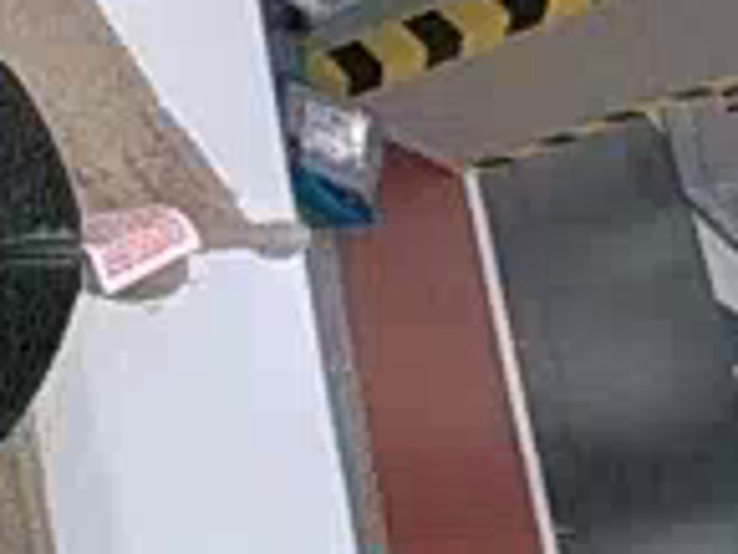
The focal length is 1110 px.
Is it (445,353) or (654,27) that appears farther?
(445,353)

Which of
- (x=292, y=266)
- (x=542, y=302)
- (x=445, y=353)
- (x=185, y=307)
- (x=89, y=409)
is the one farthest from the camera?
(x=542, y=302)

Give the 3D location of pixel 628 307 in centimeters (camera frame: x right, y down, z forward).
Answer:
(105.0, 12.2, 440.1)

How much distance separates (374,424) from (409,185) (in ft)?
2.472

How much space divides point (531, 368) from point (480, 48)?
1.239 meters

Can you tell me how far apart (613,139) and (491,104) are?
8.833 ft

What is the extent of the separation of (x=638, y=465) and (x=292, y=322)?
3.646m

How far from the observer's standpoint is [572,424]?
3.408 m

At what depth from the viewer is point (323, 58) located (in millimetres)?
2369

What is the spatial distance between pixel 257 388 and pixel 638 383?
3971 mm

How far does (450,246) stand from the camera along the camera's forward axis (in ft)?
9.636

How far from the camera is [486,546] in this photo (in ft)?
8.572

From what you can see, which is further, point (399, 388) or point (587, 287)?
point (587, 287)

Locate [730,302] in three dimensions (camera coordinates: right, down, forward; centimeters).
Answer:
(222.8, 15.6, 666.5)

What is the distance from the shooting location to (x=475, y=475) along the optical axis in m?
2.666

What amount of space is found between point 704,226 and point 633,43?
459.2 cm

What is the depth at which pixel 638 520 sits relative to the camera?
3724 millimetres

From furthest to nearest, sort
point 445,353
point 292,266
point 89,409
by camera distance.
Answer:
point 445,353, point 292,266, point 89,409

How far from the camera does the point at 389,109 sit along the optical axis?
2.494m

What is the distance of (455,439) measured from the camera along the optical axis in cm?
262.4

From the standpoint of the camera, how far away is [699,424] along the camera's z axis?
16.183ft

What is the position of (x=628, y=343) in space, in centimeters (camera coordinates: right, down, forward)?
(101.2, 25.6, 424.5)
